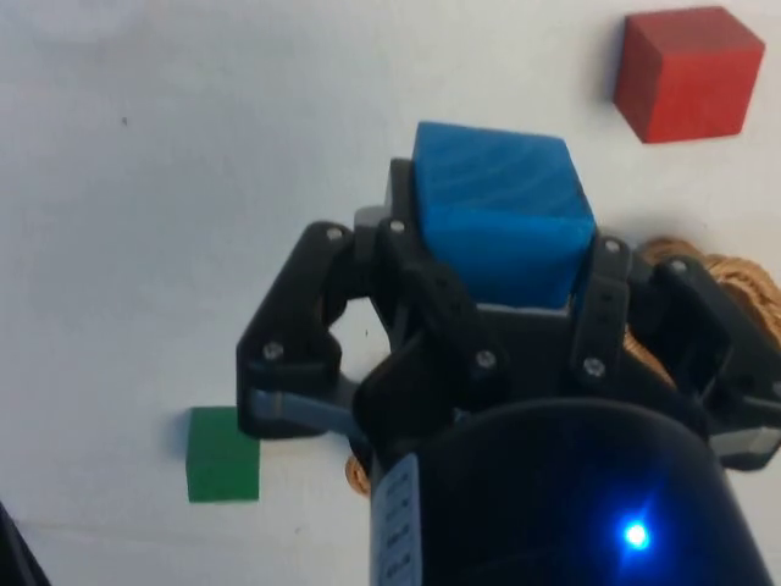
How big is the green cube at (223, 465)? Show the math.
Actual span ≈ 6.6 cm
Edges: (223, 407), (223, 501)
Span in the image = 501 - 407 = 94 px
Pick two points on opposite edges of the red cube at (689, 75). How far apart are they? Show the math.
Actual span ≈ 6.5 cm
Edges: (619, 75), (755, 75)
Span in the image = 755 - 619 = 136 px
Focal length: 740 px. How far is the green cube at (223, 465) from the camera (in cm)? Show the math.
Distance = focal length * actual span / span in the image = 740 * 6.6 / 94 = 52.0 cm
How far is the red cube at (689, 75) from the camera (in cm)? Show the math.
Distance = focal length * actual span / span in the image = 740 * 6.5 / 136 = 35.4 cm
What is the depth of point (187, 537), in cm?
65.4
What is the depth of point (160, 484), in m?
0.598
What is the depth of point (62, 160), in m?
0.397
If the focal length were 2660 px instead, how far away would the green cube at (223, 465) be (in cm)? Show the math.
Distance = focal length * actual span / span in the image = 2660 * 6.6 / 94 = 186.8 cm
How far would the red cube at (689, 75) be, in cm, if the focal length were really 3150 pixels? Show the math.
Distance = focal length * actual span / span in the image = 3150 * 6.5 / 136 = 150.6 cm
